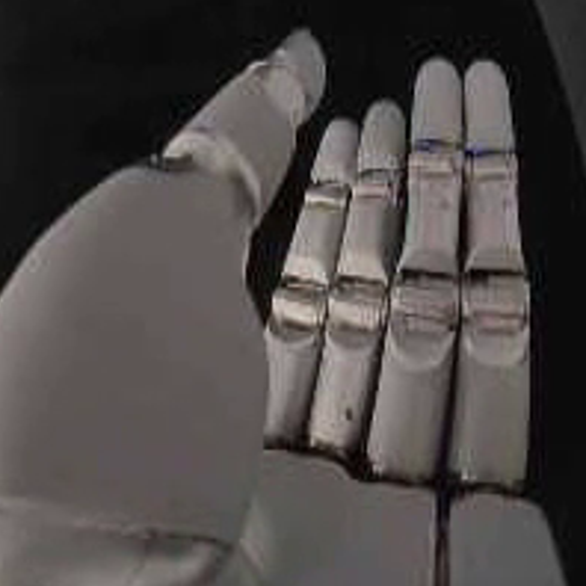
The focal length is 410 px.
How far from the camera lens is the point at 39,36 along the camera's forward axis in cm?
82.8

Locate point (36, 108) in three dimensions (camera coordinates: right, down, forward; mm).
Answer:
(-625, -355, 806)

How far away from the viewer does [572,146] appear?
0.524m

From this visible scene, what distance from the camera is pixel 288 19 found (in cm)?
65.3

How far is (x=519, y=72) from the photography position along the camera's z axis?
55.5 centimetres

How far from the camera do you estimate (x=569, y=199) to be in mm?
529

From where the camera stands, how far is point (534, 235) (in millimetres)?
543

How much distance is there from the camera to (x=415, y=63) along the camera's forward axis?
1.954 feet

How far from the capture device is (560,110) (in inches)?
21.00

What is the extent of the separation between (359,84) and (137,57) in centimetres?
46.7

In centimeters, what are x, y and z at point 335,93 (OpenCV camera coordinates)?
(7.6, -25.9, 62.6)

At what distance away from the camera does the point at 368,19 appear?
618 millimetres

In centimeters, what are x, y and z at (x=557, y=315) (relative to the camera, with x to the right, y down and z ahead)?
(38.7, 3.8, 53.0)
